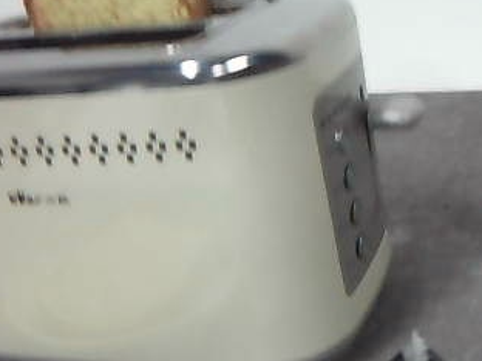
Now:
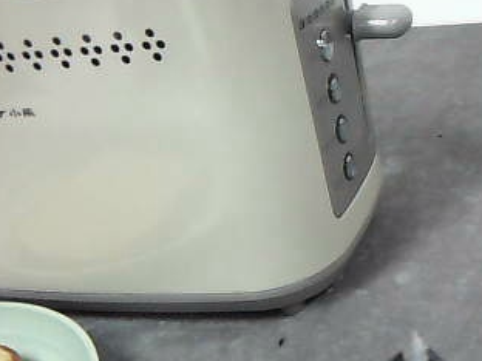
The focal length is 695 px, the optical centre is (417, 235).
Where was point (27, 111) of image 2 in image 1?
[62, 198]
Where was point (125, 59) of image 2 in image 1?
[159, 156]
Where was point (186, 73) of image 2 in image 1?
[214, 169]
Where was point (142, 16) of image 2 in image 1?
[177, 119]
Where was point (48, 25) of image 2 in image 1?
[88, 124]
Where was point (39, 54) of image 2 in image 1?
[77, 150]
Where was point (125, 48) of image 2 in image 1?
[159, 147]
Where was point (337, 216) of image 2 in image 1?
[348, 294]
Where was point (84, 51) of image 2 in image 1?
[120, 148]
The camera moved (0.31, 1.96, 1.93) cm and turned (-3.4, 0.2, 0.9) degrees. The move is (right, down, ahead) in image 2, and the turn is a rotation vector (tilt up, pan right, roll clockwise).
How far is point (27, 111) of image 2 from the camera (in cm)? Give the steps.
In image 1: (62, 198)
Lens distortion: small
Without the rotation = (62, 198) rotated by (3.4, -0.2, -0.9) degrees = (56, 162)
Disparity in y = 162 - 111 = 51 px
Pixels from centre = 162 - 235 = -73 px
Depth = (focal length · move down - pixels from centre · move ahead) / disparity = (695 · 1.96 - (-73) · 1.93) / 51 = (1362.2 - (-140.89)) / 51 = 1503.09 / 51 = 29.5 cm
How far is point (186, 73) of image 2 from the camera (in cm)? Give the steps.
In image 1: (214, 169)
Lens distortion: small
Without the rotation = (214, 169) rotated by (3.4, -0.2, -0.9) degrees = (209, 130)
Disparity in y = 130 - 73 = 57 px
Pixels from centre = 130 - 235 = -105 px
Depth = (focal length · move down - pixels from centre · move ahead) / disparity = (695 · 1.96 - (-105) · 1.93) / 57 = (1362.2 - (-202.65)) / 57 = 1564.85 / 57 = 27.5 cm
